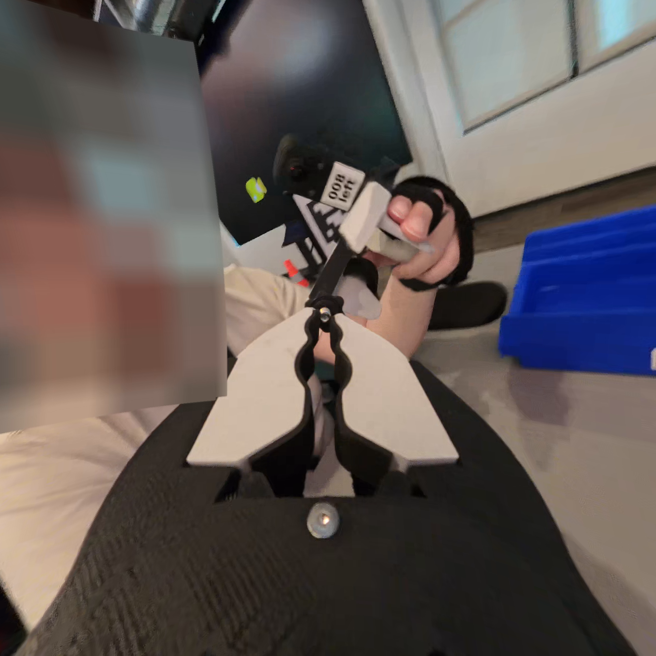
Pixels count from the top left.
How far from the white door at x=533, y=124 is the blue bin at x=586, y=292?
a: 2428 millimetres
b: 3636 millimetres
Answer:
a
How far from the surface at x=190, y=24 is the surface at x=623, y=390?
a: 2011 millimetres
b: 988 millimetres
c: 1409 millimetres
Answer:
a
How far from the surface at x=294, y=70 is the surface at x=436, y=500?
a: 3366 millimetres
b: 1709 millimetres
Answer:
b
